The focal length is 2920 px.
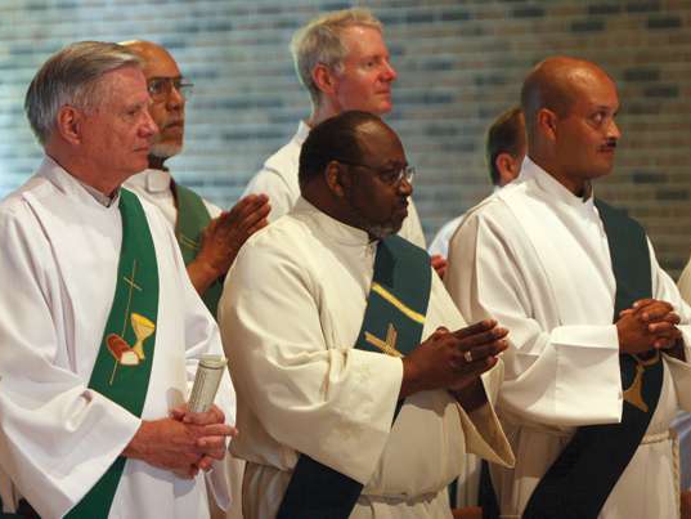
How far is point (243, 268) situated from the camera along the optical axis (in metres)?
8.37

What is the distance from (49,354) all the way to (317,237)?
69.9 inches

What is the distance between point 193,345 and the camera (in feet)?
25.8

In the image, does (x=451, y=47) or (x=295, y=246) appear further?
(x=451, y=47)

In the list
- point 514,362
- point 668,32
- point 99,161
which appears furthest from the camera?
point 668,32

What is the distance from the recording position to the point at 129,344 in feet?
24.0

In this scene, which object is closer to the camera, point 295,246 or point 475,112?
point 295,246

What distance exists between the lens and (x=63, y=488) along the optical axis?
687 centimetres

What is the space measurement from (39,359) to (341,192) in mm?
1901

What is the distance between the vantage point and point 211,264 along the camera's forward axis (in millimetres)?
9444

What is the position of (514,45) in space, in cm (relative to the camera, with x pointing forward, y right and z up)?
(1566, 91, 115)

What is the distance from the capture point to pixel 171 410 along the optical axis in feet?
23.9

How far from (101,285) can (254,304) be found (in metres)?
0.96

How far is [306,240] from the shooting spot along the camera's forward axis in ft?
27.9

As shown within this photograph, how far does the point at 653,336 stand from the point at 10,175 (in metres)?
8.42

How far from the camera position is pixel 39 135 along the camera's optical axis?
25.0 feet

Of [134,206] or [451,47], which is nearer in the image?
[134,206]

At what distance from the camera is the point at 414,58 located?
52.3 feet

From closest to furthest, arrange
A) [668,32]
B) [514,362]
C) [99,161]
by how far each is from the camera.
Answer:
[99,161]
[514,362]
[668,32]

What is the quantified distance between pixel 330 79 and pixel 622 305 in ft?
7.32

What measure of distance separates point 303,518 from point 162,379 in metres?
0.95

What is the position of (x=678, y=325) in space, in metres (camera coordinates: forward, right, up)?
(9.68, 1.11, -0.22)

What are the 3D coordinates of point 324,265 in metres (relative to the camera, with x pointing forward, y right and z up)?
(8.41, -0.06, -0.02)
